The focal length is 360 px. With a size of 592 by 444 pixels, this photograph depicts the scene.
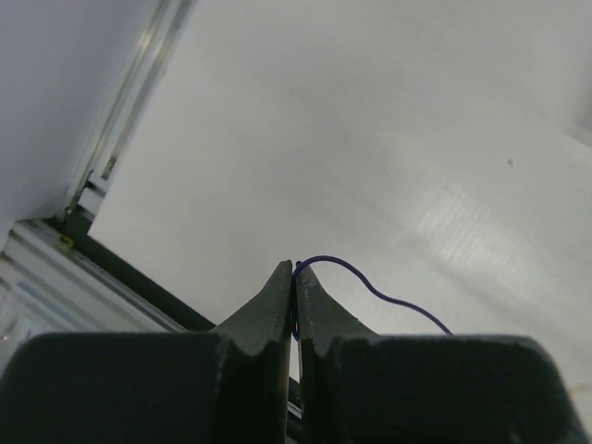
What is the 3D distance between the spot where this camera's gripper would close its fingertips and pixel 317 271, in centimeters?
18.1

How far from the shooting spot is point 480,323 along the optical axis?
304mm

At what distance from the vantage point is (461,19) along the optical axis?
269 mm

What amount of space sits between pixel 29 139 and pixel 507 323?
0.461 metres

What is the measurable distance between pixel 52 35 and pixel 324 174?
256 mm

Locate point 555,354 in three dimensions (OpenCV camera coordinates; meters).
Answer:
(0.212, 0.104, 0.296)

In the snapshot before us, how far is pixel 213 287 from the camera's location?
1.163ft

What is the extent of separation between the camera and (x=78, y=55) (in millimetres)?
332

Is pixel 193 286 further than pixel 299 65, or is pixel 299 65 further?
pixel 193 286

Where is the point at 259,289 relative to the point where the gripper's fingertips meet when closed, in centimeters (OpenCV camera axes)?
(-3.5, 4.1, 19.4)

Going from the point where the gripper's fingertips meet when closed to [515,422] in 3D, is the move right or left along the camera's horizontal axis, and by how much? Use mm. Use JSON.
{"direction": "right", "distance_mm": 19}

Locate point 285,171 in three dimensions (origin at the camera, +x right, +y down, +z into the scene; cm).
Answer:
(-1.2, -4.9, 31.9)

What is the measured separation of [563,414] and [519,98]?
302 millimetres

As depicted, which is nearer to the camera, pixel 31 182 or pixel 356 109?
pixel 356 109

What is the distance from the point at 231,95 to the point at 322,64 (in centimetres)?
8.3

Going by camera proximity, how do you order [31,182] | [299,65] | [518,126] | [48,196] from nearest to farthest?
[518,126], [299,65], [31,182], [48,196]

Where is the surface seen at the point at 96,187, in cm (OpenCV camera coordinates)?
(-21.3, -4.3, 38.1)

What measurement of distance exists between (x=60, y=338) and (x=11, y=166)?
40.5cm

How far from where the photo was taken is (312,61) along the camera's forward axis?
298 millimetres

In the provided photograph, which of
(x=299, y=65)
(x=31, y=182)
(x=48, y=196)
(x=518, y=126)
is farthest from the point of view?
(x=48, y=196)

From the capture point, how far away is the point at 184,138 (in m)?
0.334

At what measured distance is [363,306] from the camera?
324mm

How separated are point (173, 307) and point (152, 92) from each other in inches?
8.34

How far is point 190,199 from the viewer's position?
0.343 m

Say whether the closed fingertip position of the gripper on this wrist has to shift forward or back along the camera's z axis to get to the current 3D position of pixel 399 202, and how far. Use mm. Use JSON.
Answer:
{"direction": "forward", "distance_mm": 152}

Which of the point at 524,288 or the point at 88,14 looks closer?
the point at 524,288

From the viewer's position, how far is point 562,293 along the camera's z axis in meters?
0.286
